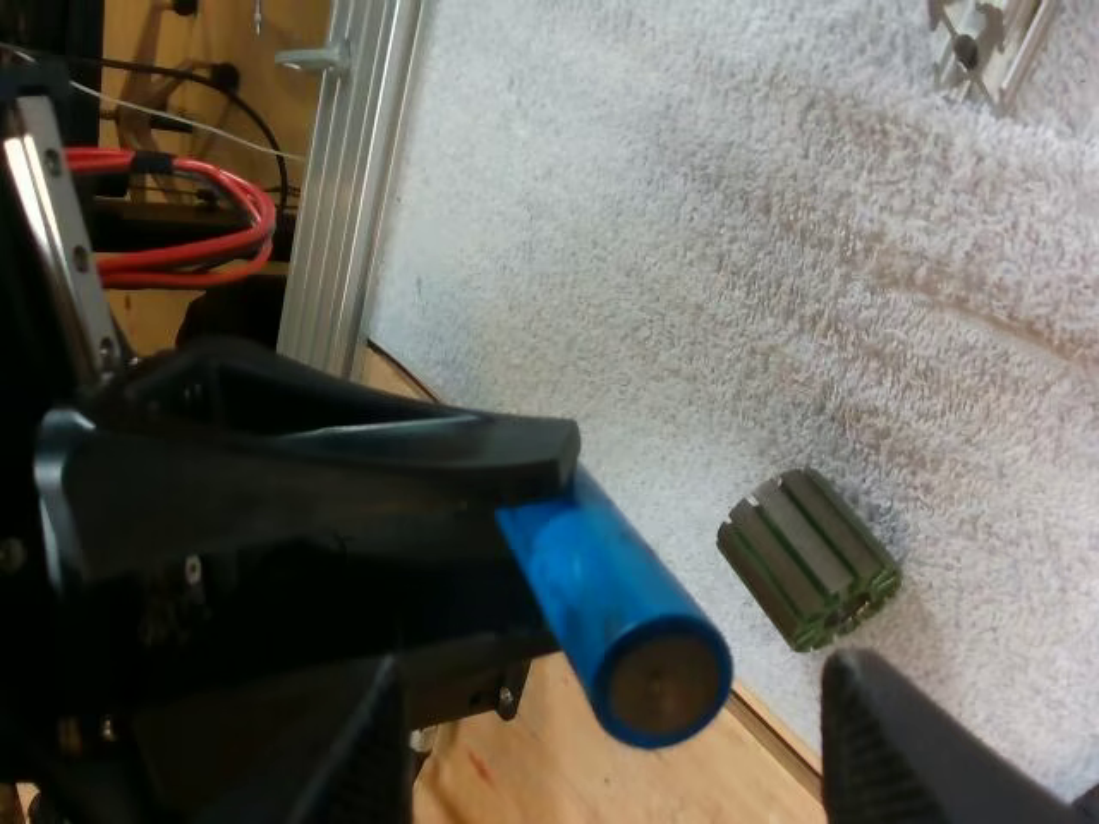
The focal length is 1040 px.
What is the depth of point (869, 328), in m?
0.321
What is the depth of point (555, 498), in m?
0.155
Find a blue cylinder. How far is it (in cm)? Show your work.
Position in the image: (649, 660)
Endpoints: (558, 641), (675, 579)
Size in pixels = √((675 - 558)² + (641 - 579)²) = 132 px
Real size ≈ 1.7 cm
Distance = focal length · real size / size in pixels = 1040 · 1.7 / 132 = 13.4 cm
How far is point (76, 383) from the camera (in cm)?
16.5
